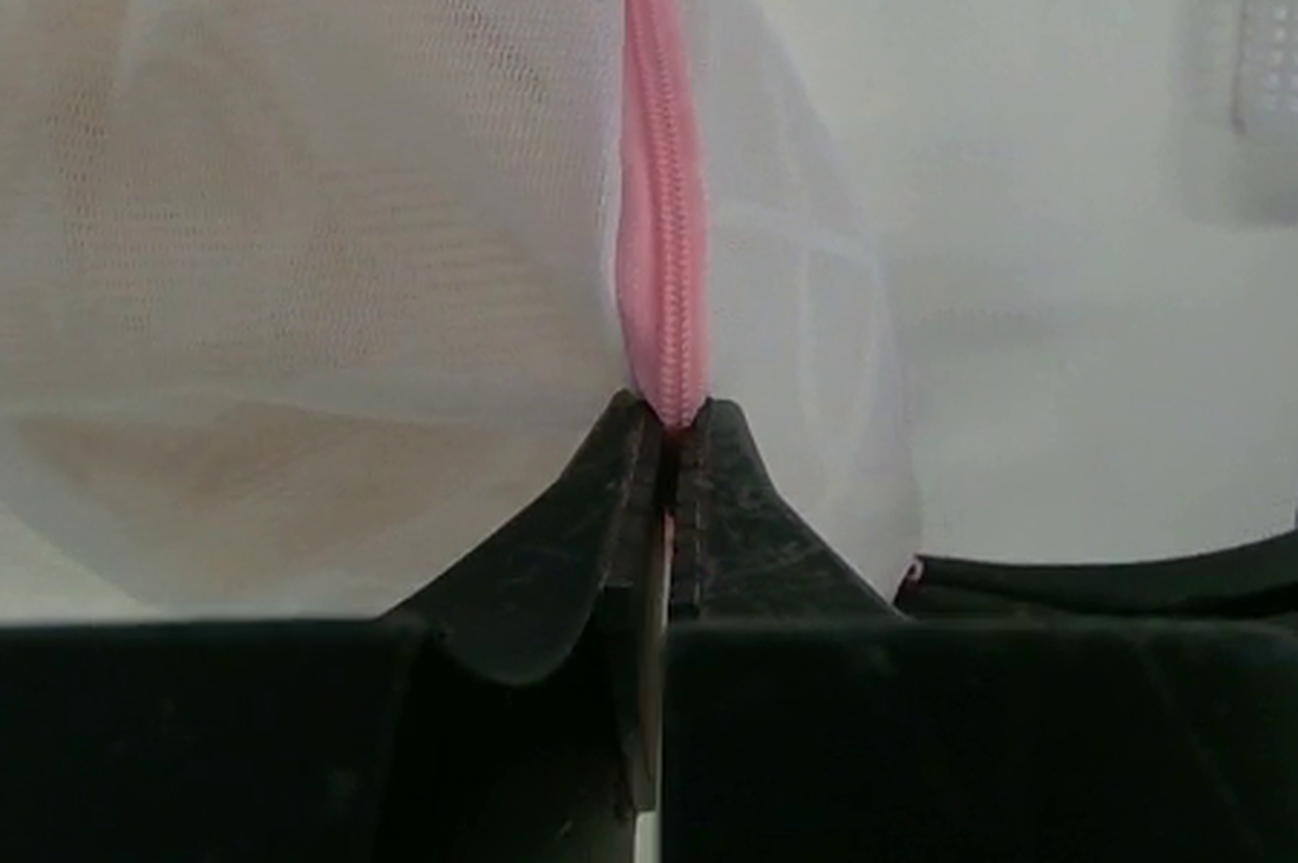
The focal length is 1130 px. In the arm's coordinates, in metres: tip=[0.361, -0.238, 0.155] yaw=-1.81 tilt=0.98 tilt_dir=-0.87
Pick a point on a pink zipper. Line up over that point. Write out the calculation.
Pink zipper: at (660, 148)
Spot straight below the gripper: (288, 294)
Offset right in the image ≈ -0.005 m, after correcting for the viewing angle (in raw pixels, the point is right of the landing spot)
Offset up in the image ≈ 0.035 m
Image right, in the arm's axes = (cos(yaw), sin(yaw)) = (cos(-1.81), sin(-1.81)) = (-0.237, -0.972)
Image up, in the arm's axes = (-sin(yaw), cos(yaw)) = (0.972, -0.237)
Move = offset right × image right + offset up × image up = -0.005 × (-0.237, -0.972) + 0.035 × (0.972, -0.237) = (0.035, -0.003) m
Goal = tip + move = (0.361, -0.238) + (0.035, -0.003) = (0.396, -0.241) m
Length of the move = √(0.035² + (-0.003)²) = 0.035 m
Lined up before the move (within 0.02 m)? 0.035 ≥ 0.02, so no
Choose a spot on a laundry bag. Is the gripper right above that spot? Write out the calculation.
Laundry bag: at (341, 159)
Spot straight below the gripper: (288, 294)
Offset right in the image ≈ -0.017 m, after correcting for the viewing angle (in raw pixels, the point is right of the landing spot)
Offset up in the image ≈ 0.032 m
Image right, in the arm's axes = (cos(yaw), sin(yaw)) = (cos(-1.81), sin(-1.81)) = (-0.237, -0.972)
Image up, in the arm's axes = (-sin(yaw), cos(yaw)) = (0.972, -0.237)
Move = offset right × image right + offset up × image up = -0.017 × (-0.237, -0.972) + 0.032 × (0.972, -0.237) = (0.035, 0.009) m
Goal = tip + move = (0.361, -0.238) + (0.035, 0.009) = (0.396, -0.229) m
Length of the move = √(0.035² + 0.009²) = 0.036 m
Lined up (within 0.02 m)? 0.036 ≥ 0.02, so no
